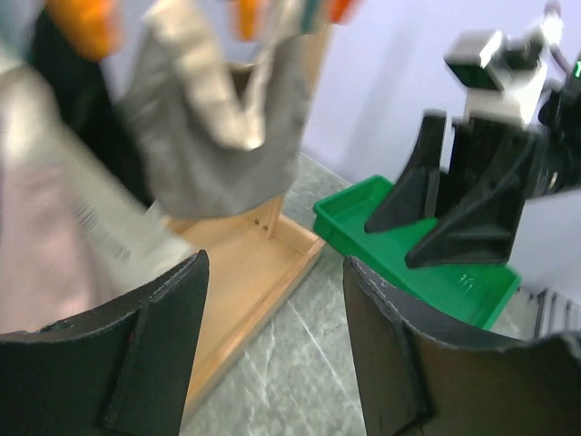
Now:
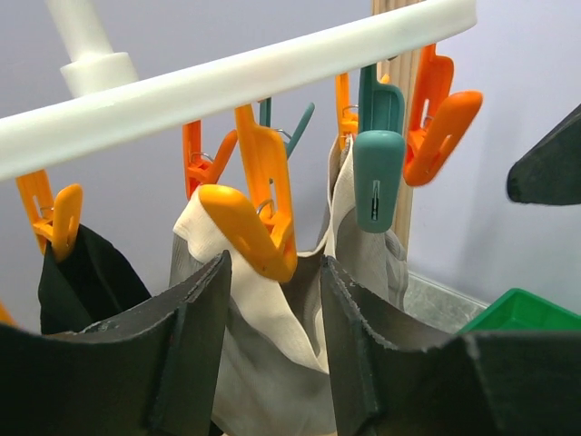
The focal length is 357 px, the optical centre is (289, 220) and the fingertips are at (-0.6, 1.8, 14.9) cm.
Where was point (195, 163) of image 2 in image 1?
out of view
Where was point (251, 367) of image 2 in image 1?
[190, 144]
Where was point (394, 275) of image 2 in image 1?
[298, 110]
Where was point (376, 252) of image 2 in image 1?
[290, 86]
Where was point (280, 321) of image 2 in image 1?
[220, 106]
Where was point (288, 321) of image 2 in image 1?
[226, 107]
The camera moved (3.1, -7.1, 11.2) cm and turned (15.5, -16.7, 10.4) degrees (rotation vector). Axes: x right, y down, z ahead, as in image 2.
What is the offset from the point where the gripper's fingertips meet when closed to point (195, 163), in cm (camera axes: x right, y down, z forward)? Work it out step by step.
Same point in image 1: out of view, so can't triangulate
Estimated depth ≈ 21.2 cm
Right of the camera = (x − centre x) × depth / focal length = (195 − 289) × 21.2 / 357 = -5.6 cm
Down from the camera = (y − centre y) × depth / focal length = (163 − 220) × 21.2 / 357 = -3.4 cm
Offset = (right, down, depth) − fingertips = (-5.6, -3.4, 21.2) − (-0.6, 1.8, 14.9) = (-5.0, -5.2, 6.3) cm
Would the fingertips close on that exact spot? no
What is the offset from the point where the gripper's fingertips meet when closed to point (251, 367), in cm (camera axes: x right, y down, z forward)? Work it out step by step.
Same point in image 1: (190, 144)
Lens distortion: small
Corrected for the turn = (190, 144) rotated by (-15.5, 16.7, -10.4) degrees = (294, 252)
Shift in y = 252 − 367 = -115 px
Pixels from centre = 252 − 220 = 32 px
Depth = (focal length × move down − pixels from centre × move ahead) / shift = (357 × (-7.1) − 32 × 11.2) / (-115) = (-2534.7 − 358.4) / (-115) = -2893.1 / (-115) = 25.2 cm
Right of the camera = (x − centre x) × depth / focal length = (251 − 289) × 25.2 / 357 = -2.7 cm
Down from the camera = (y − centre y) × depth / focal length = (367 − 220) × 25.2 / 357 = 10.4 cm
Offset = (right, down, depth) − fingertips = (-2.7, 10.4, 25.2) − (-0.6, 1.8, 14.9) = (-2.1, 8.6, 10.3) cm
Would the fingertips close on that exact spot? no
